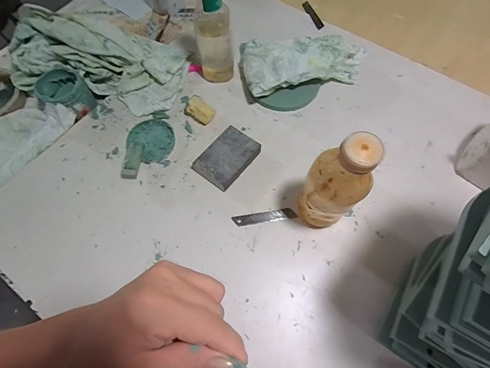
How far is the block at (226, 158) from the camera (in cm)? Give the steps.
Opposite edges: (248, 136), (207, 180)
Real span ≈ 10.1 cm
Span in the image = √((248 − 207)² + (180 − 136)²) = 60 px
Focal length ≈ 300 px
Distance from the camera = focal length × real span / span in the image = 300 × 10.1 / 60 = 50.5 cm
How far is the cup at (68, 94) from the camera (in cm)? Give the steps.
Opposite edges: (35, 83), (97, 104)
Real span ≈ 11.9 cm
Span in the image = √((97 − 35)² + (104 − 83)²) = 65 px
Distance from the camera = focal length × real span / span in the image = 300 × 11.9 / 65 = 54.9 cm
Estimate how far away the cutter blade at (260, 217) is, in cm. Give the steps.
Opposite edges: (233, 221), (295, 212)
Real span ≈ 9.9 cm
Span in the image = √((295 − 233)² + (221 − 212)²) = 63 px
Distance from the camera = focal length × real span / span in the image = 300 × 9.9 / 63 = 47.1 cm
